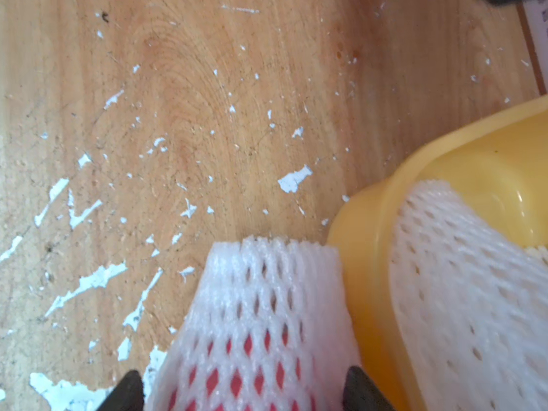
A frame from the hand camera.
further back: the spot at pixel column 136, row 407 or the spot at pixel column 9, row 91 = the spot at pixel column 9, row 91
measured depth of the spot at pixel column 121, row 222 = 152 millimeters
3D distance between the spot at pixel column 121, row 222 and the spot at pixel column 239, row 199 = 58 millimeters
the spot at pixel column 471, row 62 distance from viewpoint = 229 millimeters
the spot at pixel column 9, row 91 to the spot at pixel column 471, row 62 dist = 270 millimeters
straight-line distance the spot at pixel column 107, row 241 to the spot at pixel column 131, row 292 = 25 millimeters
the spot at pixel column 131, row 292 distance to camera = 150 millimeters
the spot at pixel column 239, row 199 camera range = 171 millimeters
